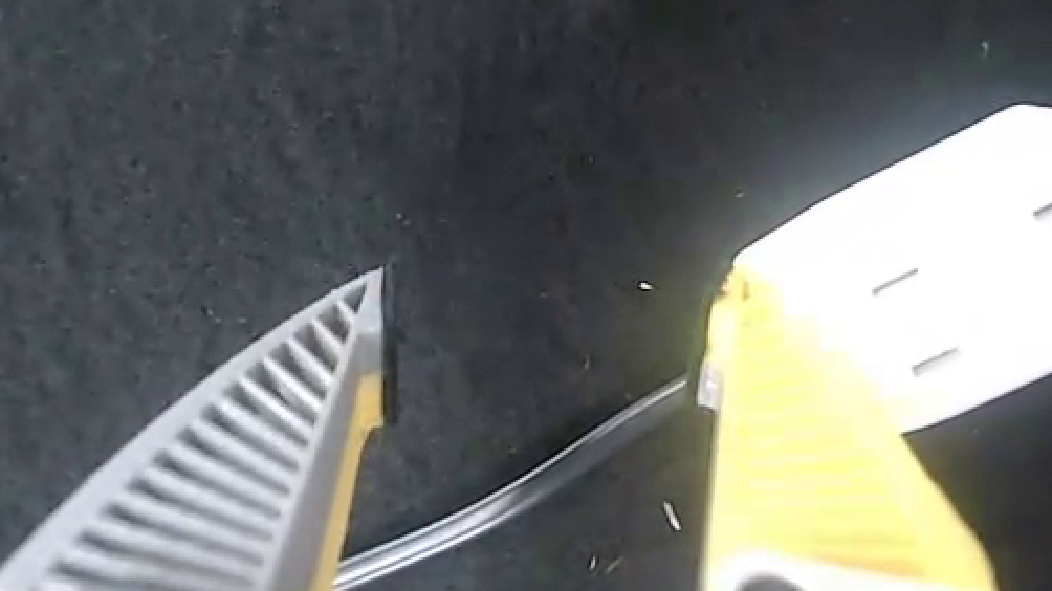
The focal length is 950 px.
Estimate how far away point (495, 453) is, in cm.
14.9
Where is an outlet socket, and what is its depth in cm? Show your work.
Pixel: (977, 254)
Edge pixels: (903, 159), (1018, 388)
Size in the image = √((1018 - 903)² + (388 - 159)²) = 256 px
True size ≈ 3.2 cm
Distance from the camera = focal length · true size / size in the image = 950 · 3.2 / 256 = 11.9 cm
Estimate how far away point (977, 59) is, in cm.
14.0
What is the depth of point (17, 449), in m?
0.152
